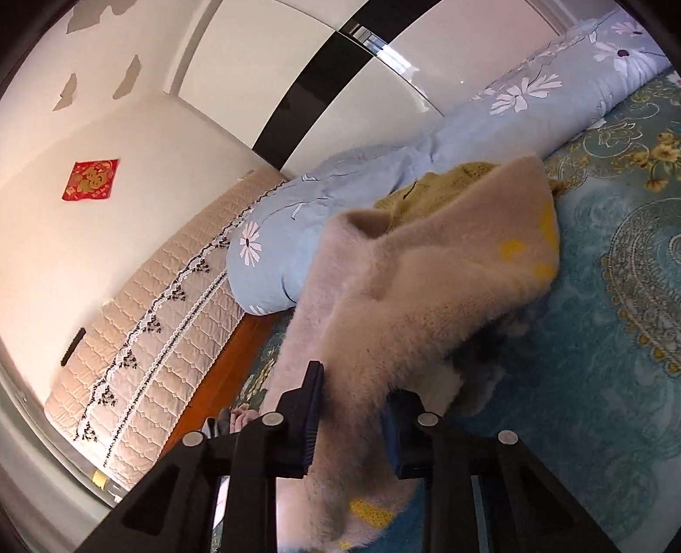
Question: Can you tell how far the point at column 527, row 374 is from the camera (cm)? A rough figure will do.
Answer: 16

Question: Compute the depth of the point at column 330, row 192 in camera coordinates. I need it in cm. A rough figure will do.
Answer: 82

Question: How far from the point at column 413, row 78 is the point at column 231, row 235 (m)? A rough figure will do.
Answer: 1.34

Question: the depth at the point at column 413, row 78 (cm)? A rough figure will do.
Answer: 119

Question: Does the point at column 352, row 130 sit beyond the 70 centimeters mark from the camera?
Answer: Yes

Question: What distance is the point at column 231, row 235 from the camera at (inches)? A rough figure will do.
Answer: 47

